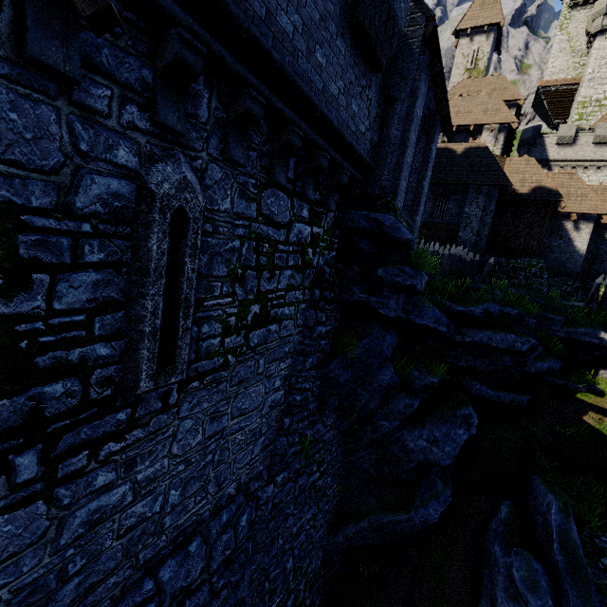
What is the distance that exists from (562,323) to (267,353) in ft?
49.8

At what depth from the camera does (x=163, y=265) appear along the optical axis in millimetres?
3410

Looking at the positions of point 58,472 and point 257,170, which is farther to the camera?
point 257,170

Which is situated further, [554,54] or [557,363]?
[554,54]

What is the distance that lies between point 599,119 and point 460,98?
868 inches

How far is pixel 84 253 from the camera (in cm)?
284

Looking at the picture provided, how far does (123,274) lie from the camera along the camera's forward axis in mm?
3193

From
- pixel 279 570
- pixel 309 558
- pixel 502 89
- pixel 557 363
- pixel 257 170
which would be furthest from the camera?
pixel 502 89

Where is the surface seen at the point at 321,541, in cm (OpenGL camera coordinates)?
(53, -712, -910)

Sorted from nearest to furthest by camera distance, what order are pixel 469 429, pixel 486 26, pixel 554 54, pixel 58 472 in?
pixel 58 472 → pixel 469 429 → pixel 486 26 → pixel 554 54

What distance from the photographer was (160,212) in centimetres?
324

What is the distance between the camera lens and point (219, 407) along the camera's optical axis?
16.5 feet

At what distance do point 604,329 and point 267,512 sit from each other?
54.4 ft

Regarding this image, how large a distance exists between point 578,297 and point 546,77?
3568 centimetres

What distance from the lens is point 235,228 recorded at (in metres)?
4.44

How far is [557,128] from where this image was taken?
132 ft

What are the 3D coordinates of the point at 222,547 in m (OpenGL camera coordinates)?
(-1.44, -4.35, -5.40)

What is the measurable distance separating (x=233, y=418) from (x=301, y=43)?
19.4 ft

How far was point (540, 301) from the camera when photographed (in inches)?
600

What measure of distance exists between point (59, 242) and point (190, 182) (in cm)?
145

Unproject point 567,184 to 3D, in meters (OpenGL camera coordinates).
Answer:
(18.96, 8.54, -21.78)

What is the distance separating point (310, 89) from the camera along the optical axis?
4.59m

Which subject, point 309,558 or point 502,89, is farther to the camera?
point 502,89
